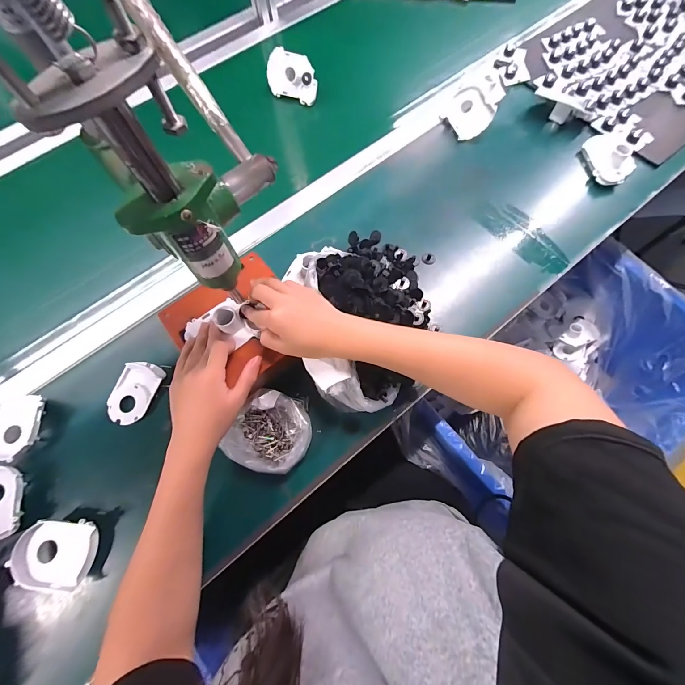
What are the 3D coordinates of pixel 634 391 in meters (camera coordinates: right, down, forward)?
(0.615, 0.102, 0.697)

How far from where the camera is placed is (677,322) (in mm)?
639

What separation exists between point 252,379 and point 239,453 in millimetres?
103

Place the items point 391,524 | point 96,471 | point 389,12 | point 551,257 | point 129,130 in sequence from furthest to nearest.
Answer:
point 389,12 → point 551,257 → point 96,471 → point 391,524 → point 129,130

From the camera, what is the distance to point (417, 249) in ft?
1.72

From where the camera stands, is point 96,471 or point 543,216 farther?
point 543,216

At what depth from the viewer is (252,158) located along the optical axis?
0.29 metres

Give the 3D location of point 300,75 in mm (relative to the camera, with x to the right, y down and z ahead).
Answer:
(-78, -493, 611)

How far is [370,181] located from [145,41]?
1.427 ft

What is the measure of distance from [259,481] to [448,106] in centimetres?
70.1

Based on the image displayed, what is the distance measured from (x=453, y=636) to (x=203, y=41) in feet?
3.34

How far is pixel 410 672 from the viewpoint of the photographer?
19.2 cm

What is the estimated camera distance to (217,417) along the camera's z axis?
0.35 m

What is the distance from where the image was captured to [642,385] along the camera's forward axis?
2.250 feet

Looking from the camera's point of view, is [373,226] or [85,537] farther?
[373,226]

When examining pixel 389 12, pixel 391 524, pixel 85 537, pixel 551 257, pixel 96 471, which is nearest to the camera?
pixel 391 524

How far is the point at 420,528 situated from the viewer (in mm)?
276

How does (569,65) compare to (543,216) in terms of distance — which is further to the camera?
(569,65)

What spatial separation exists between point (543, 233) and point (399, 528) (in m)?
0.49

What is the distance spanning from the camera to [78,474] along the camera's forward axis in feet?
1.37

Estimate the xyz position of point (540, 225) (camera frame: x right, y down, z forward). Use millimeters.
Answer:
(315, -186, 525)

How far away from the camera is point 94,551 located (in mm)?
379

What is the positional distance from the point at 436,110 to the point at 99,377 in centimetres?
72.8
